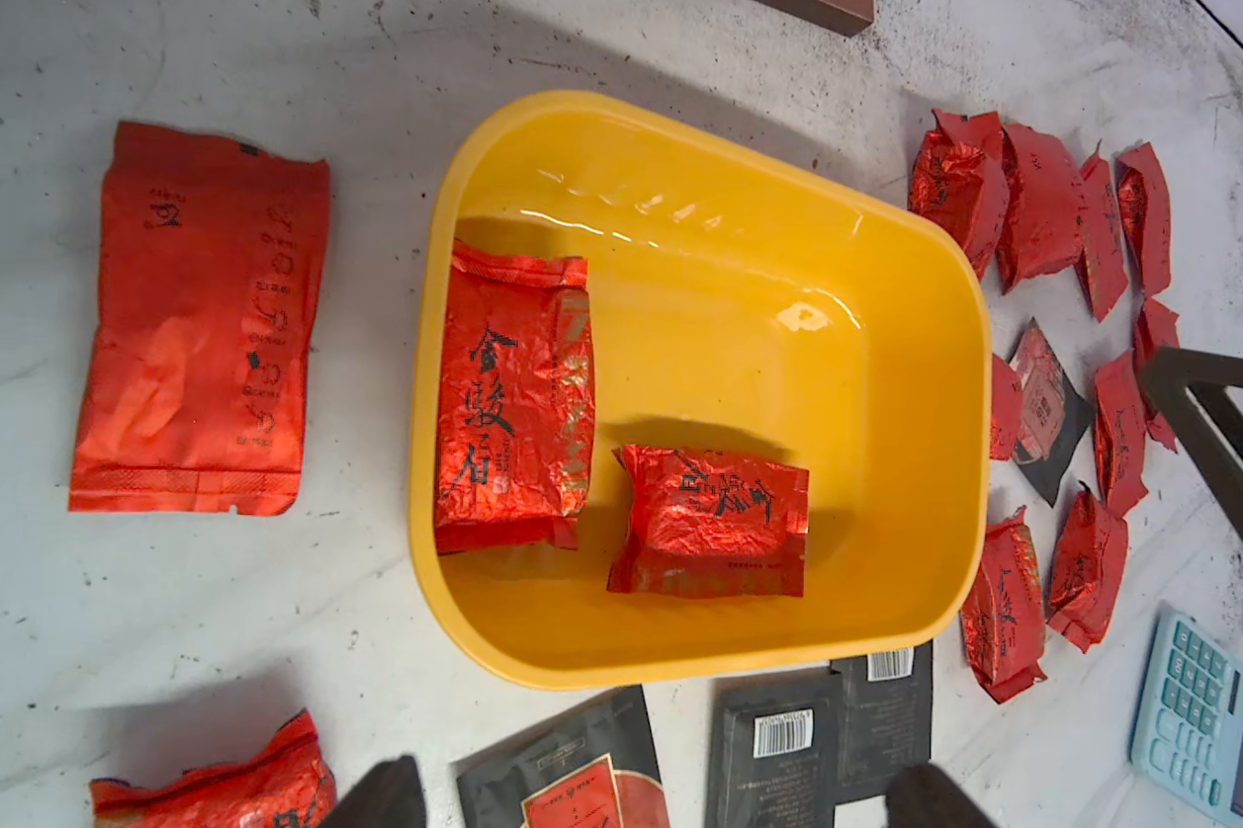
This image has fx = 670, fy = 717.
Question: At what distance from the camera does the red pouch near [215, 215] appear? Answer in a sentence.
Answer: It's about 7.4 inches away.

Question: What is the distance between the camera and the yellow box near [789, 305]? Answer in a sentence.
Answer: It's 12.6 inches away.

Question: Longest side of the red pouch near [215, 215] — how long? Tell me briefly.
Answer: About 4.1 inches.

